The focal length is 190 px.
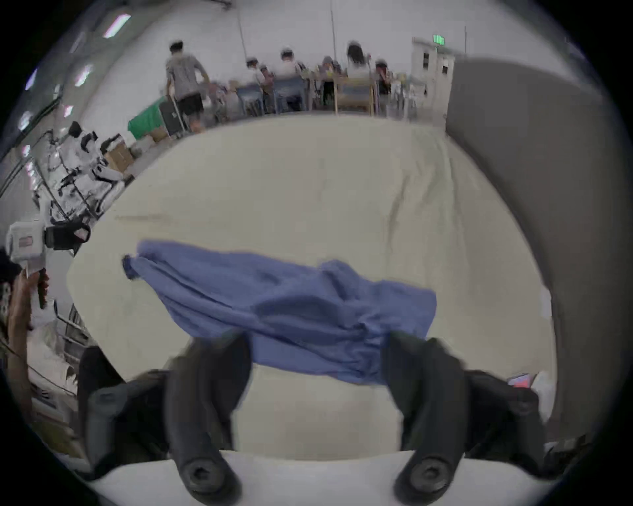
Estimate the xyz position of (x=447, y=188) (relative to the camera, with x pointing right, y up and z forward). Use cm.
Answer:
(42.8, 21.1, 49.3)

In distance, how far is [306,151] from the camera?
717mm

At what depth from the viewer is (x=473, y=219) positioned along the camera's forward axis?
40.4 centimetres

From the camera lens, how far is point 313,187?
525mm

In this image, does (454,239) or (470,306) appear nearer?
(470,306)

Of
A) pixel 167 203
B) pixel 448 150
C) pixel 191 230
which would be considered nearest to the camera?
pixel 191 230

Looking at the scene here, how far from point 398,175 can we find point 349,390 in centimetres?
60.1

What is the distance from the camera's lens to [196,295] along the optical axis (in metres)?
0.295

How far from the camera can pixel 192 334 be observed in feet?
0.868

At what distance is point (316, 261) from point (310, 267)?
18 millimetres

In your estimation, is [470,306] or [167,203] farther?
[167,203]

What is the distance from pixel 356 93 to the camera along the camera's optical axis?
1962mm

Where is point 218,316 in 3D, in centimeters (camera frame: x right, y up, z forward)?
(-15.8, -10.2, 26.9)

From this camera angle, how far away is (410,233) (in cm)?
38.6

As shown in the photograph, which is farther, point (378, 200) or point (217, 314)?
point (378, 200)

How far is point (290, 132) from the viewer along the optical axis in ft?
3.174

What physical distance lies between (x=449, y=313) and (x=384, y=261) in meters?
0.158

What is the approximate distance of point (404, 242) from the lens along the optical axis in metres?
0.371

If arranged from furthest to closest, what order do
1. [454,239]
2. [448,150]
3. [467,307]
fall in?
[448,150], [454,239], [467,307]

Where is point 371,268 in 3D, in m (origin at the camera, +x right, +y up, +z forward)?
(0.103, -0.029, 0.337)

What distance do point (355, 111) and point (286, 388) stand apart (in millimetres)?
3147

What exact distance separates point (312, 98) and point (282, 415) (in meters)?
3.637

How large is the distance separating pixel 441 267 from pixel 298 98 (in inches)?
126.70
